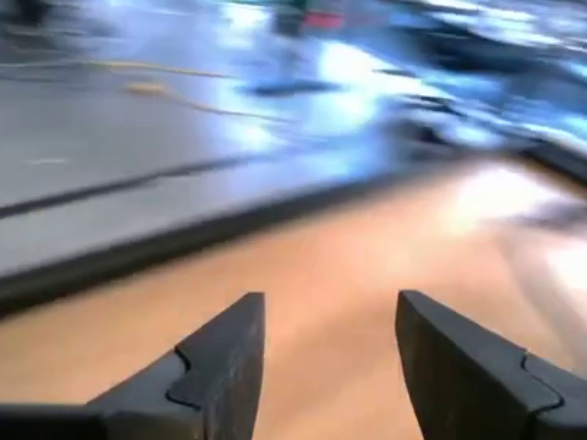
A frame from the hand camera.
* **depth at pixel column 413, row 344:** 9 cm.
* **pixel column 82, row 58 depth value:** 284 cm.
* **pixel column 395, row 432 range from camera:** 27 cm.
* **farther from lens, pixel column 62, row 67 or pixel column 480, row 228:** Pixel column 62, row 67.
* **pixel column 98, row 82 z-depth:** 261 cm.
